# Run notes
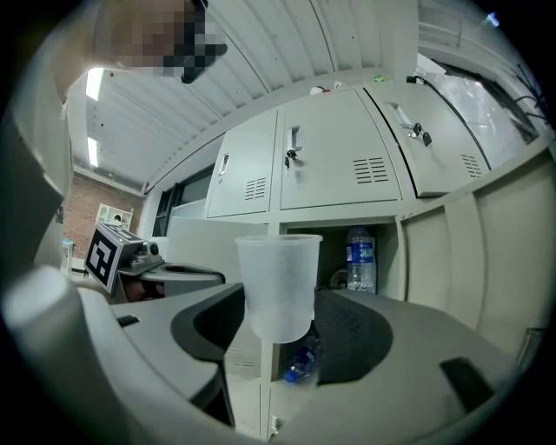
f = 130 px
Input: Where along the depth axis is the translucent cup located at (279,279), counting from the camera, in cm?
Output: Approximately 7.4 centimetres
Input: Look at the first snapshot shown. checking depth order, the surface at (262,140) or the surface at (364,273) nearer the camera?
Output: The surface at (364,273)
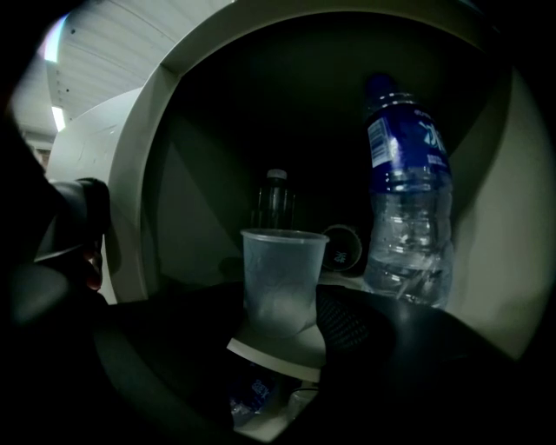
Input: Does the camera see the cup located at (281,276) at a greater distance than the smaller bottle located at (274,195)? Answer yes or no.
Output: No
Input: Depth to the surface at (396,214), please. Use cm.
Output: Approximately 6.7 centimetres
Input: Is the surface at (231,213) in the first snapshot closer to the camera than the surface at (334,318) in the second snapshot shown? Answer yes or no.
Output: No
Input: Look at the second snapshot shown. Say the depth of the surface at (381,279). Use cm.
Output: Approximately 7.1 centimetres
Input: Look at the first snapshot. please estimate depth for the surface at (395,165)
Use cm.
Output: Approximately 21.1 centimetres
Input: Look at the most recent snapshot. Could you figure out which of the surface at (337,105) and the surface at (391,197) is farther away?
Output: The surface at (337,105)
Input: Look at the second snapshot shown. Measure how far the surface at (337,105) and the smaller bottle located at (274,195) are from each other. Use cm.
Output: Approximately 16.8 centimetres
